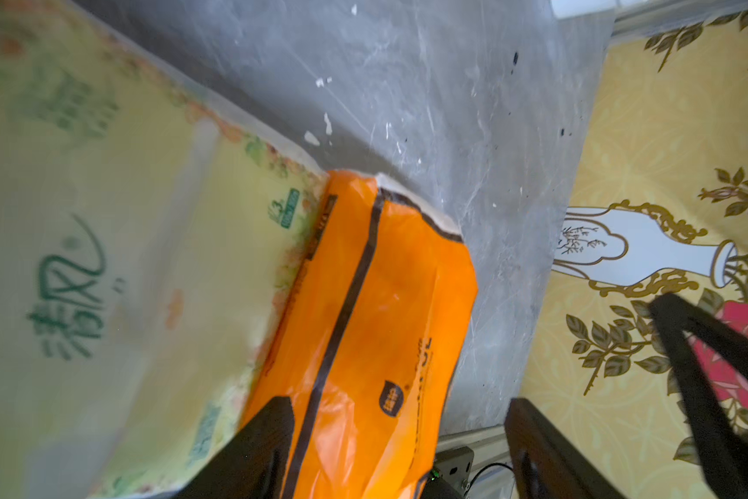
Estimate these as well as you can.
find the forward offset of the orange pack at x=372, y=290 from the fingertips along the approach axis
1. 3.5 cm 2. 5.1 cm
1.
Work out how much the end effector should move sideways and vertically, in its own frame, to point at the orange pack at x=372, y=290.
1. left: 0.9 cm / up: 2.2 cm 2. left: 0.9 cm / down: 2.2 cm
1.
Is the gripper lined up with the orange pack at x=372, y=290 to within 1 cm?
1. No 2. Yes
1.
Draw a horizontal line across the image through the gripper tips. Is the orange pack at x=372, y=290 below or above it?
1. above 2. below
1.
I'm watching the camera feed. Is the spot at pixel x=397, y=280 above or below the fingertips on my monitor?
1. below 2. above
2.
